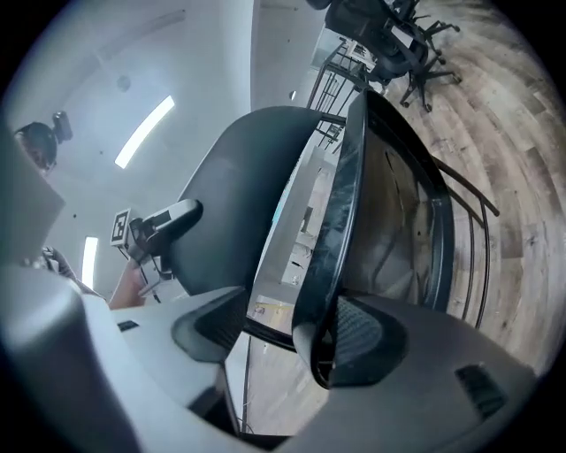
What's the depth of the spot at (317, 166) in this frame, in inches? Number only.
17.8
